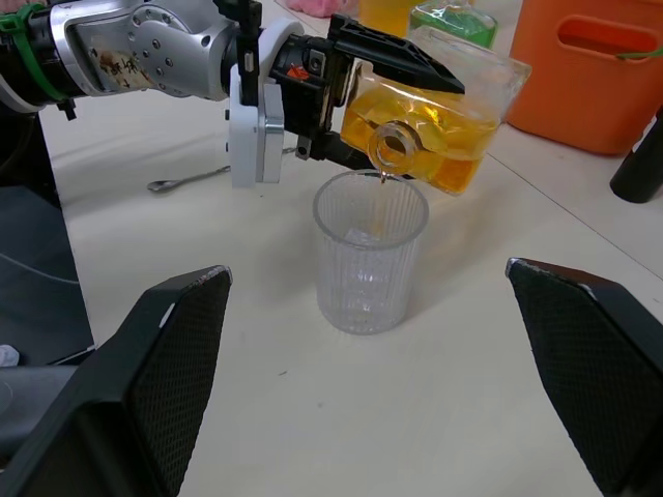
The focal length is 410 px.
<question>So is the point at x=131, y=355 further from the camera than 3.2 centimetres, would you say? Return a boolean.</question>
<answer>True</answer>
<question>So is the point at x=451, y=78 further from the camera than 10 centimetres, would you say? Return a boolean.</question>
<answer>True</answer>
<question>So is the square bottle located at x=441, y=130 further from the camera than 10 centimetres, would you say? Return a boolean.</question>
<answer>True</answer>
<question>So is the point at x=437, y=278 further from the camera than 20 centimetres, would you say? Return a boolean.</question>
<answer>True</answer>
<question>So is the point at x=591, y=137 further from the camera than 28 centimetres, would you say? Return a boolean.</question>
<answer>True</answer>
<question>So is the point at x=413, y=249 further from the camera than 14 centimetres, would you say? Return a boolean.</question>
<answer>True</answer>
